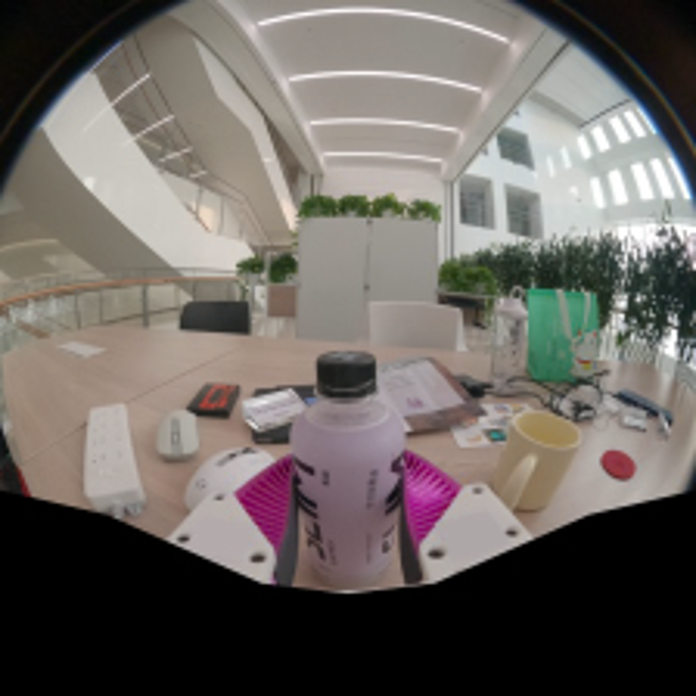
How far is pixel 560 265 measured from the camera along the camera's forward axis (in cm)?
256.3

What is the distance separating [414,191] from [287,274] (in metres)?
5.16

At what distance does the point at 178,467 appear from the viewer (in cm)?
25.2

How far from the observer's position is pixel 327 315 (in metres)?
3.03

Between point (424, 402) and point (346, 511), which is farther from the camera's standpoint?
point (424, 402)

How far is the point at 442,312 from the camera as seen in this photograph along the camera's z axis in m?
1.05

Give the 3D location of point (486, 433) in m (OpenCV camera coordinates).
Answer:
(0.216, 0.138, 0.376)

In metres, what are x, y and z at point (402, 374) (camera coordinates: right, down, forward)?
(0.110, 0.059, 0.561)

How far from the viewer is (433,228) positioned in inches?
107.22

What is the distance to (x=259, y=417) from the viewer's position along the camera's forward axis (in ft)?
1.21

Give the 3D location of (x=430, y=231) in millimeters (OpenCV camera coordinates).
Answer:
(895, -1277, 2735)

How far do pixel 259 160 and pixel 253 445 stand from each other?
591.5 cm

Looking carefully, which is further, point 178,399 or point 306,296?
point 306,296

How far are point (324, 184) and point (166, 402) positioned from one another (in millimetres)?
7642

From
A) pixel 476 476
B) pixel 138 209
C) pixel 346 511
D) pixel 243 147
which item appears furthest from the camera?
pixel 243 147

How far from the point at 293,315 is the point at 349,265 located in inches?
34.98

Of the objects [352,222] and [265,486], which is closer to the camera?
[265,486]

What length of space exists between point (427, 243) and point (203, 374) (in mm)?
2761

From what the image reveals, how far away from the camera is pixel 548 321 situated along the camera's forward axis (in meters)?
0.59

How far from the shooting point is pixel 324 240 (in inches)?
113.23

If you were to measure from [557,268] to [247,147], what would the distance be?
5.71 m

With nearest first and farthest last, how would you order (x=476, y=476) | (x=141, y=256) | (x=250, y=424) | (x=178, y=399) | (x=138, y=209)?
1. (x=476, y=476)
2. (x=250, y=424)
3. (x=178, y=399)
4. (x=138, y=209)
5. (x=141, y=256)

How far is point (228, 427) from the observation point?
36.9 centimetres
